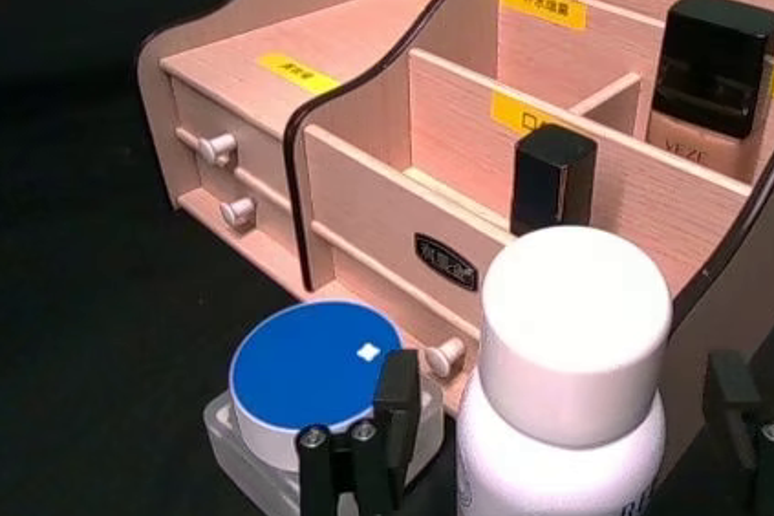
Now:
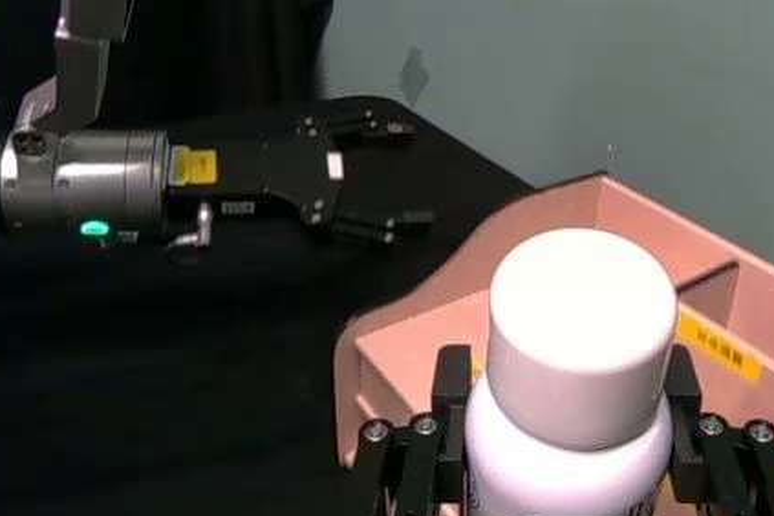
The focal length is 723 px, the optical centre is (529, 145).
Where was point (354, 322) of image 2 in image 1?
[152, 39]
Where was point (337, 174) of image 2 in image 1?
out of view
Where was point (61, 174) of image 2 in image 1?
out of view
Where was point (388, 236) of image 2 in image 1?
out of view
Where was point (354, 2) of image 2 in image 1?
out of view
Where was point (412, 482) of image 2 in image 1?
on the gripper
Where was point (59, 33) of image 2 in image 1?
out of view
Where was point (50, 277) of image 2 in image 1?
out of view
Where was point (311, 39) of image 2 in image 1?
out of view
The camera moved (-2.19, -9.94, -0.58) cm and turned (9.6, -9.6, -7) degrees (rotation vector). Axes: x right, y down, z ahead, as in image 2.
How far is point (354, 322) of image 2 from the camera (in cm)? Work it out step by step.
In image 1: (152, 39)
Lens distortion: small
With the camera's turn undone = (152, 39) rotated by (-9.6, 9.6, 7) degrees = (306, 129)
Shift in y = 129 - 322 = -193 px
Pixels from centre = 129 - 145 = -16 px
Depth = (focal length * move down - pixels from centre * move ahead) / shift = (723 * (-9.94) - (-16) * (-0.58)) / (-193) = (-7186.62 - 9.28) / (-193) = -7195.9 / (-193) = 37.3 cm
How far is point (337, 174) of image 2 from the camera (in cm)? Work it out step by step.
In image 1: out of view, so can't triangulate
Estimated depth ~ 43.1 cm
